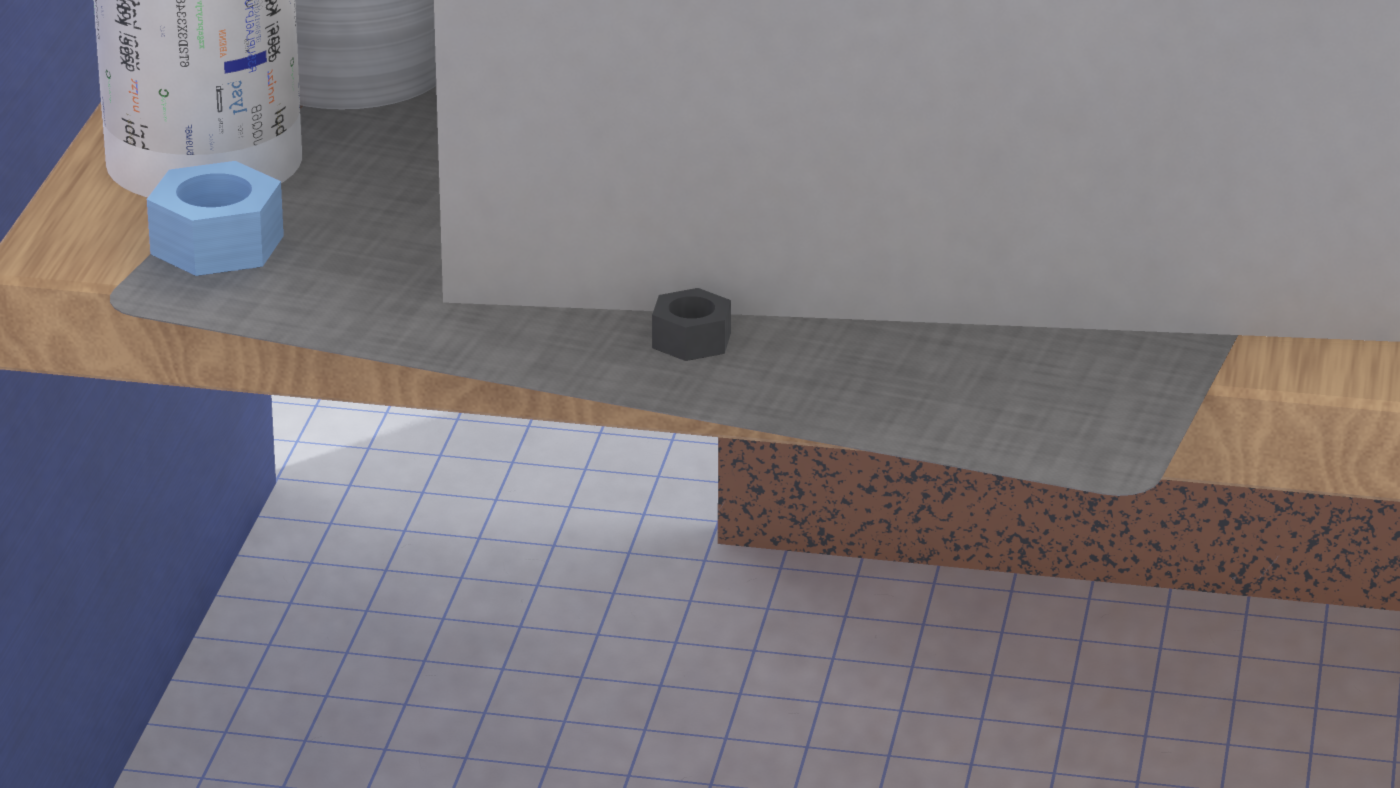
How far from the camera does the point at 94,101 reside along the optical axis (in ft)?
7.272

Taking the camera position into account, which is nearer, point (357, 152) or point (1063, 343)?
point (1063, 343)

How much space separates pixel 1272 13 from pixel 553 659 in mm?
1426

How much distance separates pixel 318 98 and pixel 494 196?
0.446 ft

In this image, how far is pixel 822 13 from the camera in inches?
43.40

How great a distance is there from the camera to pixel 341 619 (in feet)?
8.251

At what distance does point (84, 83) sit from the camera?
2.197m

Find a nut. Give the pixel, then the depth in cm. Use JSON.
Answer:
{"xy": [215, 218], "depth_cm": 115.9}

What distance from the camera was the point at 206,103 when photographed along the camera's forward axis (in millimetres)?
1189

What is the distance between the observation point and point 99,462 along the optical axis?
228.3 cm

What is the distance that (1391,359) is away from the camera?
1.127m

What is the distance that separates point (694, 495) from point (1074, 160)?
1530 millimetres

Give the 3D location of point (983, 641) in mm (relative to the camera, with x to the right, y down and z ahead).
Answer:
(164, 143, 2496)

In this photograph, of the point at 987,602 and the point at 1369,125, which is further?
the point at 987,602

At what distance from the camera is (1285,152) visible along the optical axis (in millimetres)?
1111

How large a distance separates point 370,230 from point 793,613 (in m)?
1.351

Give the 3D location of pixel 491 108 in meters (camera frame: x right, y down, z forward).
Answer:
(-0.054, -0.074, 1.123)

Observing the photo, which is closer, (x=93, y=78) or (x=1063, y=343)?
(x=1063, y=343)
